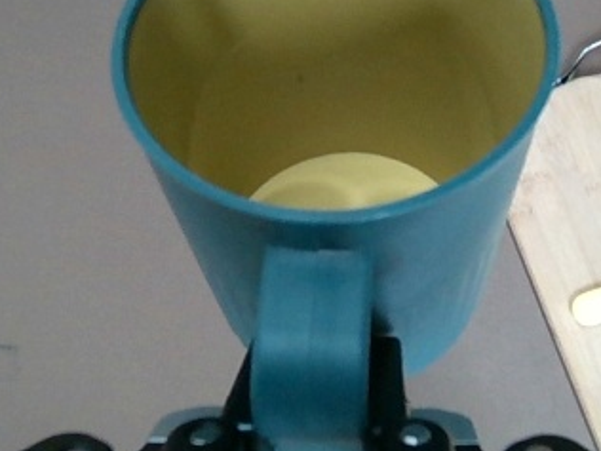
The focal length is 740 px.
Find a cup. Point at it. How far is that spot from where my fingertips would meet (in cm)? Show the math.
Where the fingertips would meet: pixel (324, 408), depth: about 16.4 cm
Cup: pixel (333, 59), depth: about 19.7 cm
Ahead = object depth - fingertip depth = 19.7 - 16.4 = 3.3 cm
Right of the fingertips: about 0.0 cm
Down from the fingertips: about -8.1 cm
Distance = sqrt(ahead^2 + right^2 + down^2) = sqrt(3.3^2 + 0.0^2 + (-8.1)^2) = 8.7 cm
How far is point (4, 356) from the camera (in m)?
0.497
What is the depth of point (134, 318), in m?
0.500
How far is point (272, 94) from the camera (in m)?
0.200
